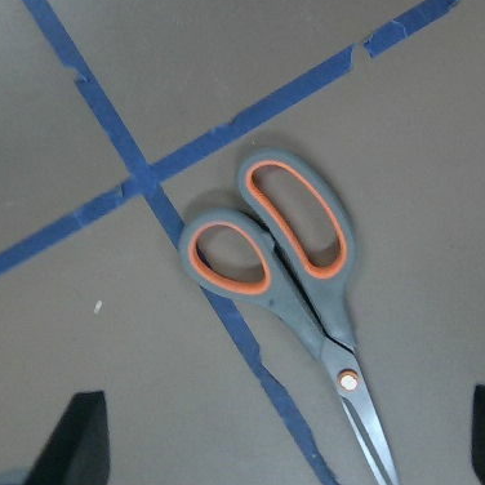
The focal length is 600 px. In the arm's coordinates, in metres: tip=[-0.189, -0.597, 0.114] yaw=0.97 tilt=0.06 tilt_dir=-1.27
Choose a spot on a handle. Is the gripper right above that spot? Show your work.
Handle: pixel (323, 283)
Spot straight below the gripper: (276, 274)
Error right in the image: about 0.022 m
Error up in the image: about -0.003 m
Image right, in the arm's axes = (cos(yaw), sin(yaw)) = (cos(0.97), sin(0.97)) = (0.565, 0.825)
Image up, in the arm's axes = (-sin(yaw), cos(yaw)) = (-0.825, 0.565)
Move = error right * image right + error up * image up = 0.022 * (0.565, 0.825) + (-0.003) * (-0.825, 0.565) = (0.015, 0.016) m
New position = tip + move = (-0.189, -0.597) + (0.015, 0.016) = (-0.174, -0.581) m
Distance to move = sqrt(0.015^2 + 0.016^2) = 0.022 m
Lined up (within 0.02 m)? 0.022 >= 0.02, so no
